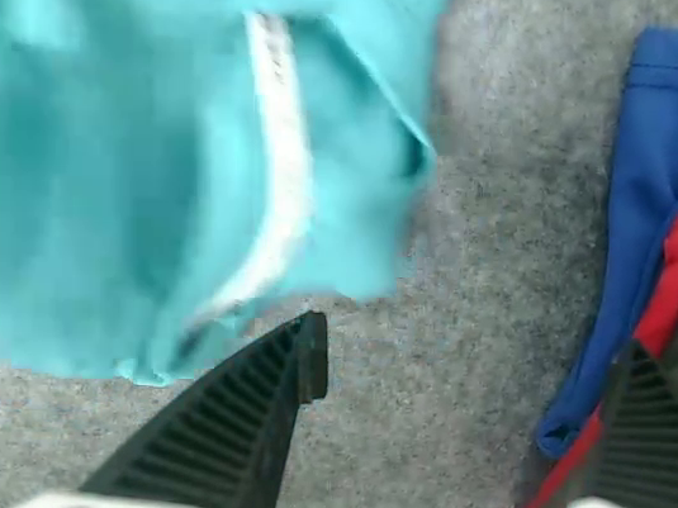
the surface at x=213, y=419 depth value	10 cm
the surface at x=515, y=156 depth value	20 cm
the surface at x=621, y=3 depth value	18 cm
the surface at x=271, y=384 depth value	11 cm
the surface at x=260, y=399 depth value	10 cm
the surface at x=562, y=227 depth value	20 cm
